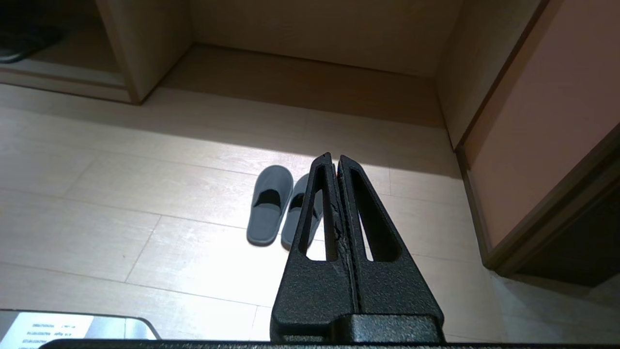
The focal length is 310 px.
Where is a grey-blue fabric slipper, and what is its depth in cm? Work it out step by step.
Pixel: (274, 181)
Endpoints: (252, 200), (284, 210)
Apparent size = sqrt((284 - 252)**2 + (210 - 200)**2) = 34 px
Real size ~ 9.5 cm
Distance from the camera = focal length * real size / apparent size = 310 * 9.5 / 34 = 86.6 cm
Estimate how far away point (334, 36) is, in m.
1.397
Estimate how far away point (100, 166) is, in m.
0.946
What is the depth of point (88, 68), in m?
1.166
